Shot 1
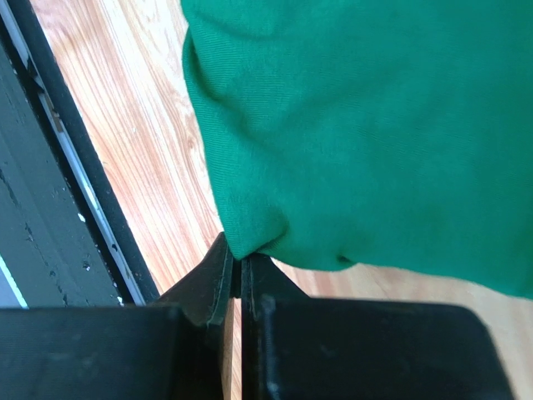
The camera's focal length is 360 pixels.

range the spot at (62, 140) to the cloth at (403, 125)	243 millimeters.
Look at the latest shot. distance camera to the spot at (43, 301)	304 millimeters.
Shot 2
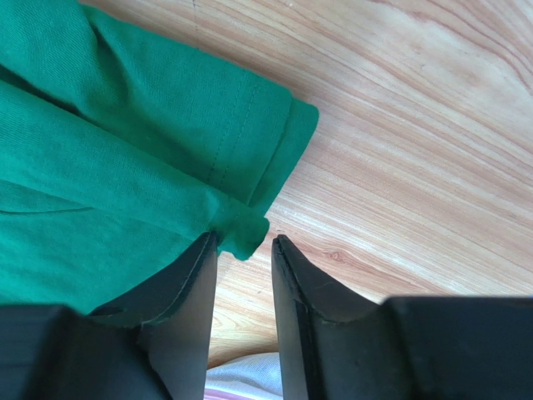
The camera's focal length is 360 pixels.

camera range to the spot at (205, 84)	141 millimeters.
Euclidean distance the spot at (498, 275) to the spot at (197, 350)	223 millimeters.
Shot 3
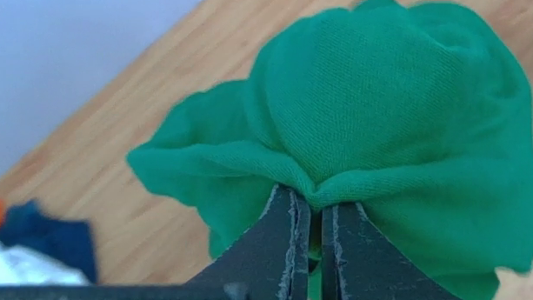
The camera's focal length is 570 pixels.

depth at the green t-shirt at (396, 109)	126 millimeters.
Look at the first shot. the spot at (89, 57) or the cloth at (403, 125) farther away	The spot at (89, 57).
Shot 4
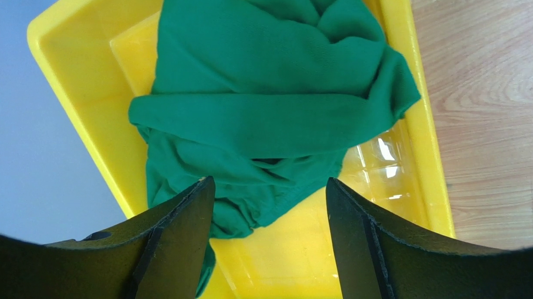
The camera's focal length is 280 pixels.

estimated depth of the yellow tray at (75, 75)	225 millimeters.
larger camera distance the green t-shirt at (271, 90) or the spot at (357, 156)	The spot at (357, 156).
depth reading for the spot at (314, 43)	149 millimeters.
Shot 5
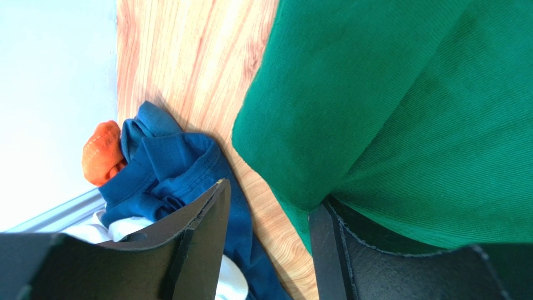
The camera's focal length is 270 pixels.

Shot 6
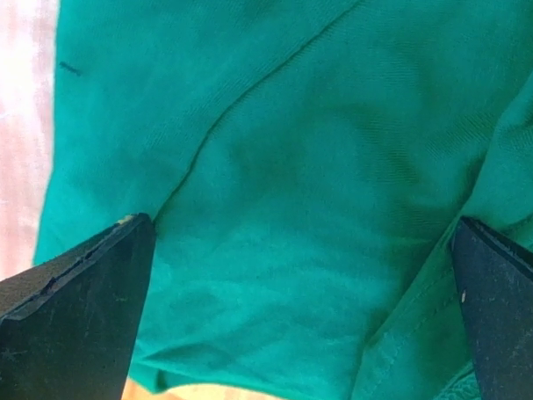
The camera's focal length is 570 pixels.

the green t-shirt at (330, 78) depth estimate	137 millimeters.
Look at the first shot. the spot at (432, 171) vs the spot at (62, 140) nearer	The spot at (432, 171).
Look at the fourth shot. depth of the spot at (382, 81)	139 millimeters.
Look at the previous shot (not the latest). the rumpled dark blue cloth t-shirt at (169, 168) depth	196 millimeters.
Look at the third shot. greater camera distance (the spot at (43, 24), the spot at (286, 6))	The spot at (286, 6).
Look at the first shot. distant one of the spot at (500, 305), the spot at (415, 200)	The spot at (500, 305).
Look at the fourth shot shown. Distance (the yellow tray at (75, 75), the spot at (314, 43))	192 millimeters.
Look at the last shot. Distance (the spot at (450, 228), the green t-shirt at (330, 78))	49 millimeters.
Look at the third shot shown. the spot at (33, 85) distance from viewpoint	659 millimeters.
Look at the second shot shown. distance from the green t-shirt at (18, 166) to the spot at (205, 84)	79 millimeters.
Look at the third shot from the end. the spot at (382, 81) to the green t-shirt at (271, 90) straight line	60 millimeters.
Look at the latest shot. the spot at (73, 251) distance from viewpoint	119 millimeters.
